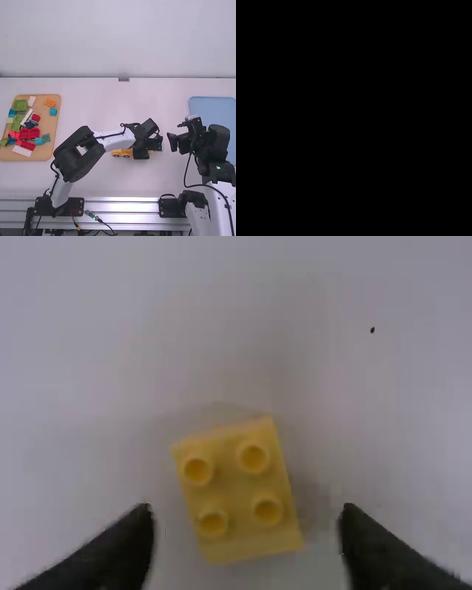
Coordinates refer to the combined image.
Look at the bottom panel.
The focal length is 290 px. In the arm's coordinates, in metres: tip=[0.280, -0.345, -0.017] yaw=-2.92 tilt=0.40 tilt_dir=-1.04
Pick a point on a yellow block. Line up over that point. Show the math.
Yellow block: pixel (237, 494)
Where the gripper would land: (243, 520)
Error right in the picture ~ -0.001 m
Error up in the picture ~ 0.011 m
Picture right, in the arm's axes = (cos(yaw), sin(yaw)) = (cos(-2.92), sin(-2.92)) = (-0.976, -0.220)
Picture up, in the arm's axes = (-sin(yaw), cos(yaw)) = (0.220, -0.976)
Move = error right * picture right + error up * picture up = -0.001 * (-0.976, -0.220) + 0.011 * (0.220, -0.976) = (0.003, -0.011) m
Goal = tip + move = (0.280, -0.345) + (0.003, -0.011) = (0.283, -0.356) m
Length of the move = sqrt(0.003**2 + (-0.011)**2) = 0.011 m
Lined up already (within 0.02 m)? 0.011 < 0.02, so yes
